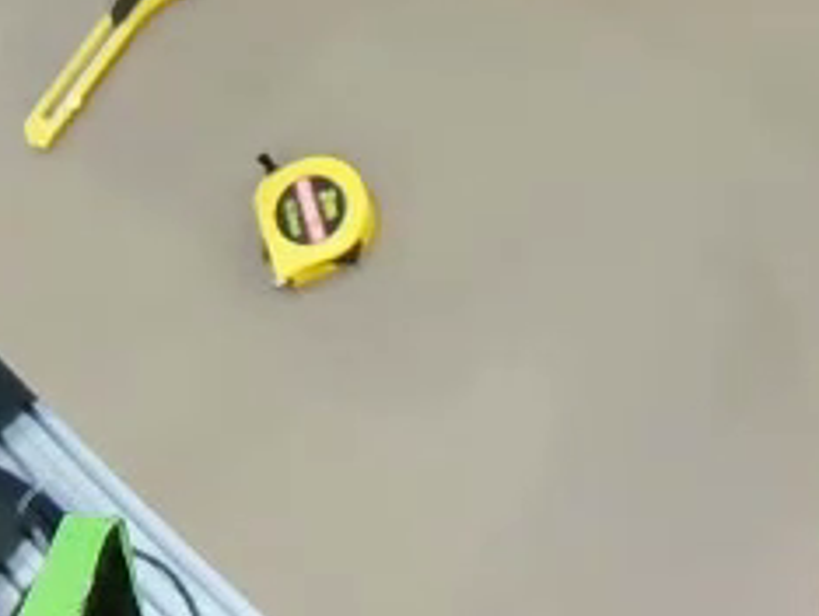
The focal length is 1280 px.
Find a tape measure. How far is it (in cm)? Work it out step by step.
Position in the image: (313, 204)
Edges: (315, 159), (315, 281)
Apparent size = 281 - 159 = 122 px
Real size ~ 6.4 cm
Depth = focal length * real size / apparent size = 1280 * 6.4 / 122 = 67.1 cm
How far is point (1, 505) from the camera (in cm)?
77.8
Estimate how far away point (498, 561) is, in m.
0.57
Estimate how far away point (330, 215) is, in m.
0.65
